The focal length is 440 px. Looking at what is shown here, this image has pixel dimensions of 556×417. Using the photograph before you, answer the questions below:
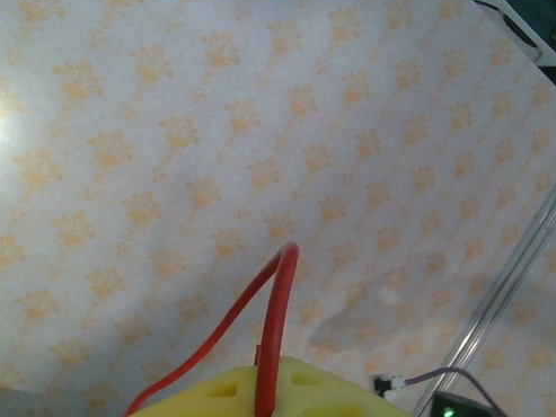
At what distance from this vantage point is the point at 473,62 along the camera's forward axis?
0.767 meters

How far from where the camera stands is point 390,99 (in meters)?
0.729

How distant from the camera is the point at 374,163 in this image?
0.758 meters

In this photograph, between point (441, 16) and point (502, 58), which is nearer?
point (441, 16)

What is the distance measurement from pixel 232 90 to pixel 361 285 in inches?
17.11

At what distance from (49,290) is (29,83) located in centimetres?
27.7

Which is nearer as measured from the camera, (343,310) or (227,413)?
(227,413)

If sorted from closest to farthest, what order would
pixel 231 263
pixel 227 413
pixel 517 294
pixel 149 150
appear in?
pixel 227 413, pixel 149 150, pixel 231 263, pixel 517 294

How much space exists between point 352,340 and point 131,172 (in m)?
0.538

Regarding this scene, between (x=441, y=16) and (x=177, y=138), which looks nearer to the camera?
(x=177, y=138)

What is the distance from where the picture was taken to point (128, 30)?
0.545m

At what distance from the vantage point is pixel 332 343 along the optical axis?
2.794ft

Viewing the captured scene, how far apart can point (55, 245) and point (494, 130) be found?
2.532 feet

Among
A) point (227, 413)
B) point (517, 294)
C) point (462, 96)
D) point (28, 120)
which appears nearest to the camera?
point (227, 413)

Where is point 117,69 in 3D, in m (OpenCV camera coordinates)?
(-0.201, -0.175, 0.554)

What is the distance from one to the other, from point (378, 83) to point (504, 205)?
0.413 meters

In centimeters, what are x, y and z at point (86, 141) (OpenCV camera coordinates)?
(-24.7, -8.6, 56.5)

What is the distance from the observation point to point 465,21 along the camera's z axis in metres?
0.734

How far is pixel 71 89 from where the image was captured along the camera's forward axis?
54.0 centimetres

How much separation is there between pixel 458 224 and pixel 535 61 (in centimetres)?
304.0

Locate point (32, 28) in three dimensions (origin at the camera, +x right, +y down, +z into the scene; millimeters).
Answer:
(-283, -207, 503)

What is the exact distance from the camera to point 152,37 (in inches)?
22.01

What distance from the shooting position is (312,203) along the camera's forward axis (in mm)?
733
